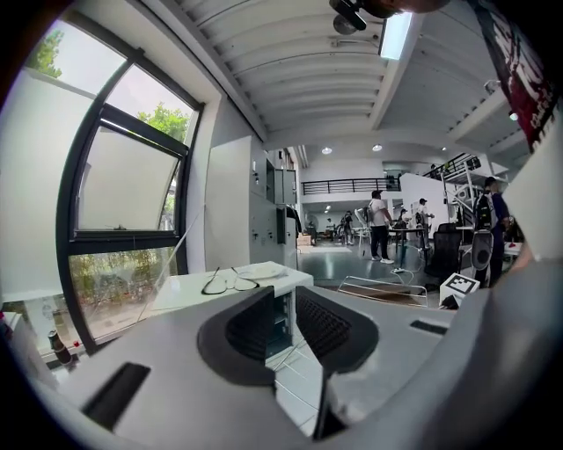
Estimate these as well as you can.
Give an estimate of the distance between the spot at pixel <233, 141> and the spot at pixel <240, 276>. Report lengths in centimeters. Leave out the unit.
102.9

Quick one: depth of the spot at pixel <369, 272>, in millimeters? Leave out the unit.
2081

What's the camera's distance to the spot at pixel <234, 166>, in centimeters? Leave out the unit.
91.8

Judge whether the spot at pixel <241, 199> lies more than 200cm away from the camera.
Nope.

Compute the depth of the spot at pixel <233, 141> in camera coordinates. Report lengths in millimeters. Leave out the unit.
937

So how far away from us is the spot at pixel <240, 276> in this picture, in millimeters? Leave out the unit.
367

